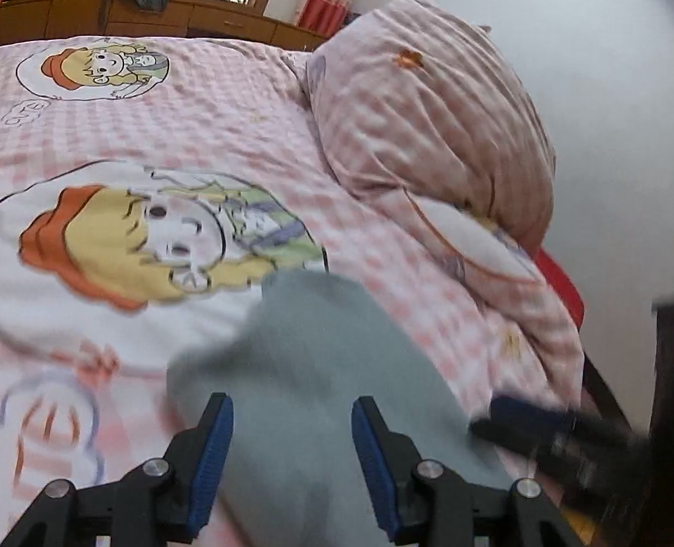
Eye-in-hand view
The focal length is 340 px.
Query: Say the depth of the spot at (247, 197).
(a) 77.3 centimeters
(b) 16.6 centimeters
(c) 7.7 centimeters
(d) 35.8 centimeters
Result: (d)
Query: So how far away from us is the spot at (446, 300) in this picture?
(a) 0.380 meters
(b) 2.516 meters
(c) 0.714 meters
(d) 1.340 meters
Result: (a)
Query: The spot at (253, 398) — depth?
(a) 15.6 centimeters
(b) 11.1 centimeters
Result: (a)
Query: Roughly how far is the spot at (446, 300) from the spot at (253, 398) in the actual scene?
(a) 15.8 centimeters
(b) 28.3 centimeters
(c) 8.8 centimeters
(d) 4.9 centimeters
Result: (b)
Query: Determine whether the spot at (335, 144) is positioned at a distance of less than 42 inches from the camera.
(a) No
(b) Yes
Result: (b)
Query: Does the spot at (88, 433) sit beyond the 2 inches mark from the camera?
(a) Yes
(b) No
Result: (a)
